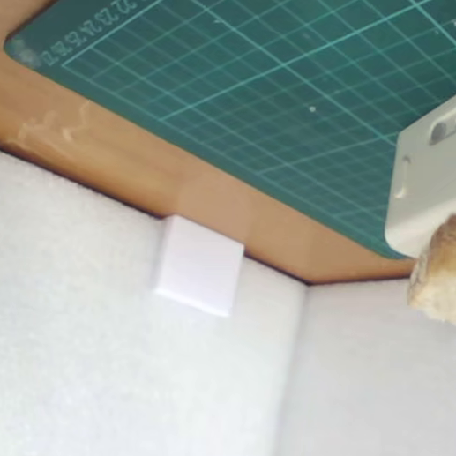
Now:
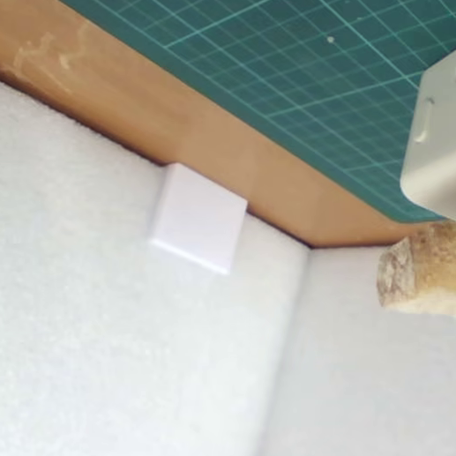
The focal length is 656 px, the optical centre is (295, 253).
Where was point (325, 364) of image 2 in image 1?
[328, 396]
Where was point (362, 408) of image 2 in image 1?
[365, 438]
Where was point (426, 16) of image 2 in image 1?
[396, 88]
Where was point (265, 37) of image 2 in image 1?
[251, 109]
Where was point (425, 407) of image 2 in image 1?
[425, 434]
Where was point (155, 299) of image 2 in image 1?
[161, 344]
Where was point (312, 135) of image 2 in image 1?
[301, 188]
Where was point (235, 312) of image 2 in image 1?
[238, 351]
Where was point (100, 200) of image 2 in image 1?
[105, 255]
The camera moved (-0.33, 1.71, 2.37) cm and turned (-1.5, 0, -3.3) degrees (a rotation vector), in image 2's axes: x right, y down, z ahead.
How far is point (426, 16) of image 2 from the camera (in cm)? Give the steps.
In image 1: (396, 88)
Lens distortion: small
Corrected for the turn = (396, 88) rotated by (1.5, 0, 3.3) degrees = (407, 76)
Parallax in y = 76 - 16 = 60 px
Pixels from centre = 76 - 253 = -177 px
Depth = (focal length * move down - pixels from centre * move ahead) / parallax = (656 * 1.71 - (-177) * 2.37) / 60 = (1121.76 - (-419.49)) / 60 = 1541.25 / 60 = 25.7 cm
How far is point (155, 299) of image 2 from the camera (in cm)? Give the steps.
In image 1: (161, 344)
Lens distortion: small
Corrected for the turn = (161, 344) rotated by (1.5, 0, 3.3) degrees = (157, 319)
Parallax in y = 319 - 299 = 20 px
Pixels from centre = 319 - 253 = 66 px
Depth = (focal length * move down - pixels from centre * move ahead) / parallax = (656 * 1.71 - 66 * 2.37) / 20 = (1121.76 - 156.42) / 20 = 965.34 / 20 = 48.3 cm
